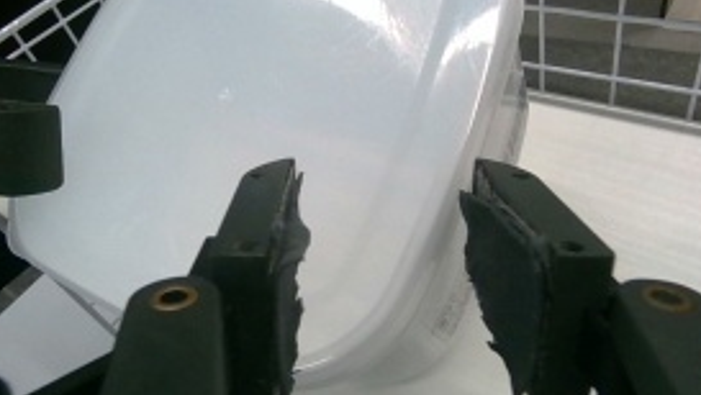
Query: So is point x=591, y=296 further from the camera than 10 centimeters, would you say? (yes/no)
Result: no
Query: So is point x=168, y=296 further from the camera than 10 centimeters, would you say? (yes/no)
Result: no
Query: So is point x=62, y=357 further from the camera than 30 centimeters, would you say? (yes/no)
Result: yes
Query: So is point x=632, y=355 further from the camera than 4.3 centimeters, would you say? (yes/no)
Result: yes
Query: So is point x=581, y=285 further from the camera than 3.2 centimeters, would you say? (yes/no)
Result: yes
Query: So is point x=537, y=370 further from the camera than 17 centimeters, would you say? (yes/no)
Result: no
